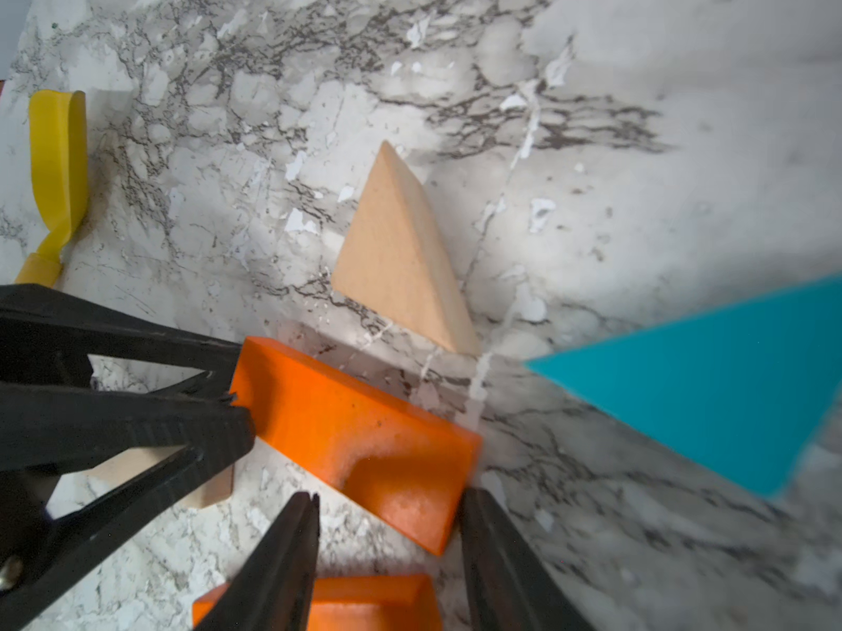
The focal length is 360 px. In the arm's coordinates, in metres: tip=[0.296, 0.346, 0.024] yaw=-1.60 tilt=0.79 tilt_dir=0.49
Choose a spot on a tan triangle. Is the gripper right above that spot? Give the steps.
Tan triangle: pixel (393, 268)
Where the gripper would land: (379, 516)
Error right in the image ~ 0.011 m
Error up in the image ~ 0.059 m
Image right, in the arm's axes = (cos(yaw), sin(yaw)) = (cos(-1.60), sin(-1.60)) = (-0.029, -1.000)
Image up, in the arm's axes = (-sin(yaw), cos(yaw)) = (1.000, -0.029)
Move = error right * image right + error up * image up = 0.011 * (-0.029, -1.000) + 0.059 * (1.000, -0.029) = (0.059, -0.013) m
New position = tip + move = (0.296, 0.346) + (0.059, -0.013) = (0.355, 0.333) m
Length of the move = sqrt(0.059**2 + (-0.013)**2) = 0.060 m
Lined up (within 0.02 m)? 0.060 >= 0.02, so no
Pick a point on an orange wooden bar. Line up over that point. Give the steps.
Orange wooden bar: pixel (375, 445)
Where the gripper would land: (379, 516)
Error right in the image ~ 0.000 m
Error up in the image ~ 0.017 m
Image right, in the arm's axes = (cos(yaw), sin(yaw)) = (cos(-1.60), sin(-1.60)) = (-0.029, -1.000)
Image up, in the arm's axes = (-sin(yaw), cos(yaw)) = (1.000, -0.029)
Move = error right * image right + error up * image up = 0.000 * (-0.029, -1.000) + 0.017 * (1.000, -0.029) = (0.017, 0.000) m
New position = tip + move = (0.296, 0.346) + (0.017, 0.000) = (0.313, 0.346) m
Length of the move = sqrt(0.017**2 + 0.000**2) = 0.017 m
Lined up before moving (within 0.02 m)? 0.017 < 0.02, so yes
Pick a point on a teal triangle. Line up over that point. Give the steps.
Teal triangle: pixel (726, 382)
Where the gripper would land: (379, 516)
Error right in the image ~ 0.071 m
Error up in the image ~ 0.033 m
Image right, in the arm's axes = (cos(yaw), sin(yaw)) = (cos(-1.60), sin(-1.60)) = (-0.029, -1.000)
Image up, in the arm's axes = (-sin(yaw), cos(yaw)) = (1.000, -0.029)
Move = error right * image right + error up * image up = 0.071 * (-0.029, -1.000) + 0.033 * (1.000, -0.029) = (0.031, -0.072) m
New position = tip + move = (0.296, 0.346) + (0.031, -0.072) = (0.327, 0.274) m
Length of the move = sqrt(0.031**2 + (-0.072)**2) = 0.078 m
Lined up before moving (within 0.02 m)? 0.078 >= 0.02, so no
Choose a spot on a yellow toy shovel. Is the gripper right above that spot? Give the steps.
Yellow toy shovel: pixel (59, 185)
Where the gripper would land: (379, 516)
Error right in the image ~ -0.208 m
Error up in the image ~ 0.140 m
Image right, in the arm's axes = (cos(yaw), sin(yaw)) = (cos(-1.60), sin(-1.60)) = (-0.029, -1.000)
Image up, in the arm's axes = (-sin(yaw), cos(yaw)) = (1.000, -0.029)
Move = error right * image right + error up * image up = -0.208 * (-0.029, -1.000) + 0.140 * (1.000, -0.029) = (0.146, 0.204) m
New position = tip + move = (0.296, 0.346) + (0.146, 0.204) = (0.442, 0.550) m
Length of the move = sqrt(0.146**2 + 0.204**2) = 0.251 m
Lined up (within 0.02 m)? 0.251 >= 0.02, so no
